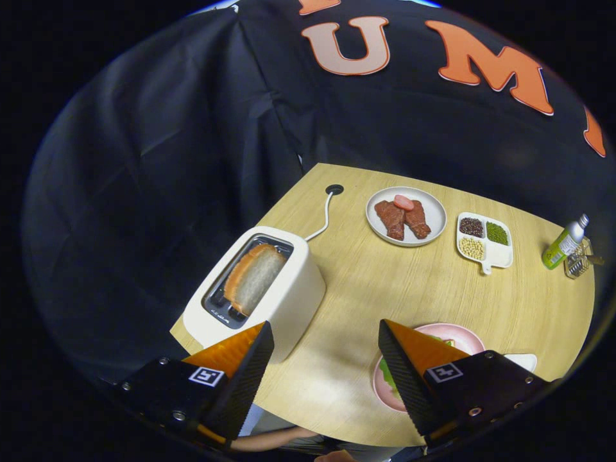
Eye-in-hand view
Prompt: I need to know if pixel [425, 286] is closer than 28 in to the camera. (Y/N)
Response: Y

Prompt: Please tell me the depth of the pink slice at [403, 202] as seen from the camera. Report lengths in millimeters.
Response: 485 mm

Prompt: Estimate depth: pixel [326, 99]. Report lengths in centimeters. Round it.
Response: 68 cm

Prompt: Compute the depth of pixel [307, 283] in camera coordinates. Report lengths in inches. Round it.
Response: 12 in

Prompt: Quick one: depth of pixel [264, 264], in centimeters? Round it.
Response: 24 cm

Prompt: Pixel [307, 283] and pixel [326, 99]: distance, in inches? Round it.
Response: 31 in

